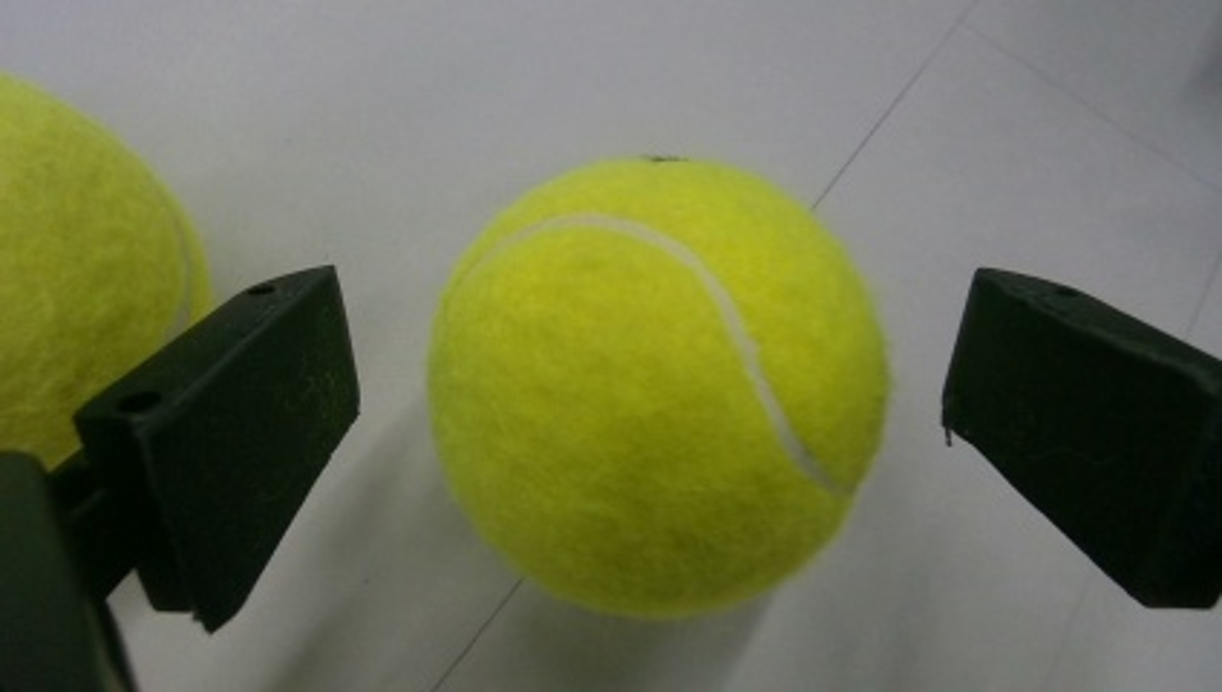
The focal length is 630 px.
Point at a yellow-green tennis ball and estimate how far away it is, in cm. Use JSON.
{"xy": [658, 356], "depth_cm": 6.4}
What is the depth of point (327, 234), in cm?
12.9
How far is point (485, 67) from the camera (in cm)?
15.0
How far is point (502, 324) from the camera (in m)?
0.069
